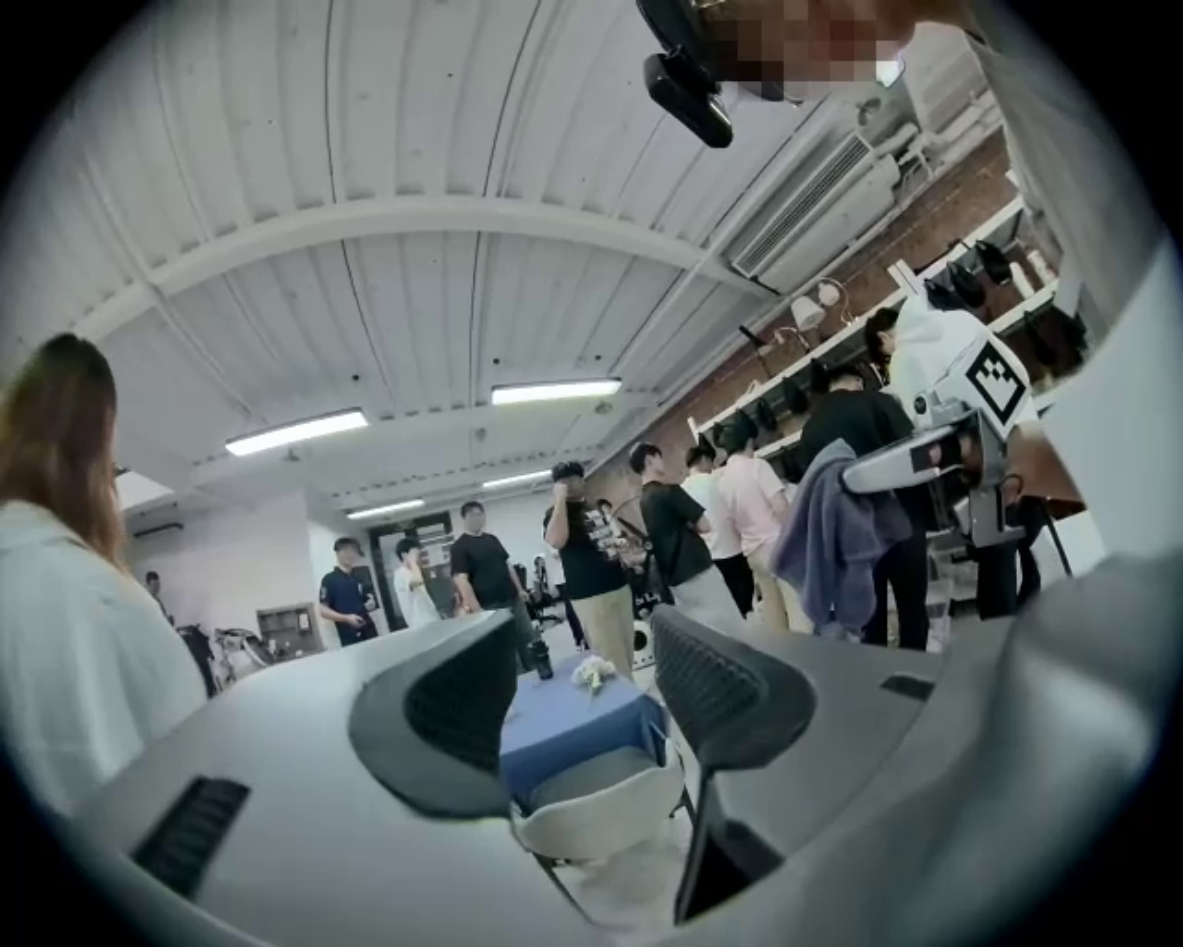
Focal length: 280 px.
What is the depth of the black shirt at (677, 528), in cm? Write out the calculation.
Real size ≈ 54.8 cm
Edge pixels: (663, 484), (693, 575)
Size in pixels = √((693 − 663)² + (575 − 484)²) = 96 px
Depth = focal length × real size ÷ size in pixels = 280 × 54.8 ÷ 96 = 159.8 cm
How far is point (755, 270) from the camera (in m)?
1.587
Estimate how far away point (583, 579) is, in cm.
152.6
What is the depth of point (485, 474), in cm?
450.8
